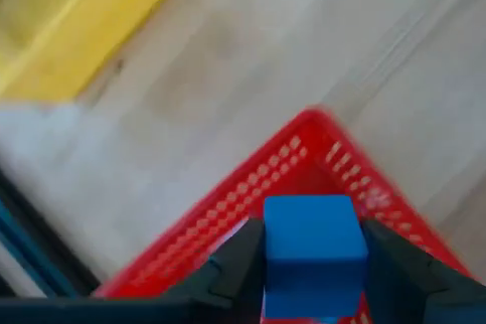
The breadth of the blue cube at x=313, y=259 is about 0.027 m.
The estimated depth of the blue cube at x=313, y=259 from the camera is 0.088 m.
